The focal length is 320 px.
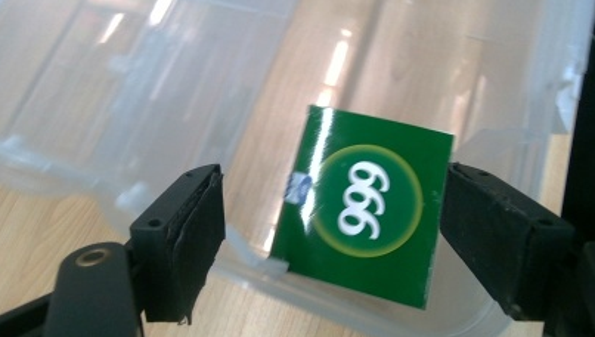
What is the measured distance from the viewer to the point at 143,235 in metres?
0.064

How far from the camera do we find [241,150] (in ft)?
0.844

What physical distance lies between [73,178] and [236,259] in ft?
0.521

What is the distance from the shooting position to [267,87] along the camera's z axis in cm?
26.8

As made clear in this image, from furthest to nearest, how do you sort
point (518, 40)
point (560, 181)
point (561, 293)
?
point (518, 40) → point (560, 181) → point (561, 293)

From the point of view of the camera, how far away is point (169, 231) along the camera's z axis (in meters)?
0.067

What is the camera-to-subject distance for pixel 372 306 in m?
0.216

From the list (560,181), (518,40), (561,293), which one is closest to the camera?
(561,293)

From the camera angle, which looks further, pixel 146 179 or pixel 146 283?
pixel 146 179

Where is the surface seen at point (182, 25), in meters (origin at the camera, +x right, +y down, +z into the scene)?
(-0.106, -0.132, 0.294)

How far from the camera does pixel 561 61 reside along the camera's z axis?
0.797 ft

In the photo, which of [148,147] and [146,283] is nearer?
[146,283]

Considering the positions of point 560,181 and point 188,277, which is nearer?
point 188,277

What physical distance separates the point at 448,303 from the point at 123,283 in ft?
0.707

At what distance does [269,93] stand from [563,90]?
226 millimetres

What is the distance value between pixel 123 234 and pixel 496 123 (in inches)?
11.75

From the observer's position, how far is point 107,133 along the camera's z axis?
0.275 m

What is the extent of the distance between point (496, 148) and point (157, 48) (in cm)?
29.7

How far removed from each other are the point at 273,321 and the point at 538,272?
0.189m

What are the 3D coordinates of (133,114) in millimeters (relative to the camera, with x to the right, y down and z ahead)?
(-142, -47, 277)

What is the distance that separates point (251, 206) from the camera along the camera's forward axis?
0.801ft

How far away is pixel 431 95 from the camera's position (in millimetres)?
249

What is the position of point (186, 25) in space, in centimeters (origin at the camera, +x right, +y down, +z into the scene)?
(-10.2, -13.1, 29.3)
